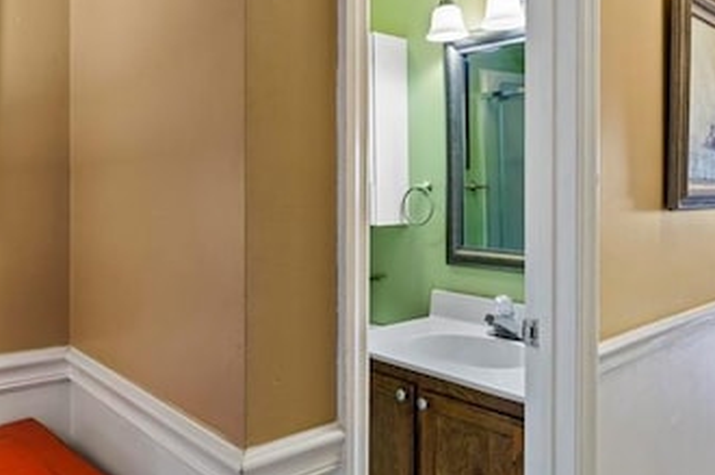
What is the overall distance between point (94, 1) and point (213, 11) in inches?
19.7

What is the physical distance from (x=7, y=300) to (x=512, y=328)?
153 cm

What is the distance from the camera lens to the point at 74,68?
130 centimetres

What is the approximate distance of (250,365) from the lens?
0.85 m

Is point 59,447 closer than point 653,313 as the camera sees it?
Yes

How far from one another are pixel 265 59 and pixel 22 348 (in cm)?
87

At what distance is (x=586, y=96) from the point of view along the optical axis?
54.3 inches

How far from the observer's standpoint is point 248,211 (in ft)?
2.71

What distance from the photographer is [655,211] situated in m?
1.73

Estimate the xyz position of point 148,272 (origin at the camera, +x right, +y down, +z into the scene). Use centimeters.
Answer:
(-35, 6, 106)

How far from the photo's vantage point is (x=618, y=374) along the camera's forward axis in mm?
1570

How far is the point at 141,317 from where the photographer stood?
1.09m

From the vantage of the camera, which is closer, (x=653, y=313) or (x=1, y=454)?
(x=1, y=454)

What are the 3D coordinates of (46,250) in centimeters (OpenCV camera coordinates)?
(-66, 3, 133)

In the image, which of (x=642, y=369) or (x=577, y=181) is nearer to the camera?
(x=577, y=181)

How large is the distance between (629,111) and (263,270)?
3.75 ft

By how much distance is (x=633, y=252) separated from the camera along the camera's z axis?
1629mm

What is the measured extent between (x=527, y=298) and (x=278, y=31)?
90 cm

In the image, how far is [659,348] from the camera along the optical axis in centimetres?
174

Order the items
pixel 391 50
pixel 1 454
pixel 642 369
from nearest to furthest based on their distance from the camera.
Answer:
pixel 1 454
pixel 642 369
pixel 391 50

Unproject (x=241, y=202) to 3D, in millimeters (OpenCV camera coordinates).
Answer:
(-151, -46, 825)

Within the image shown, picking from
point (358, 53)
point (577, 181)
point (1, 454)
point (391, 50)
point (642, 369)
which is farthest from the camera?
point (391, 50)

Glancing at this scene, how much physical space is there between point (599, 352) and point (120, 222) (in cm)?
105
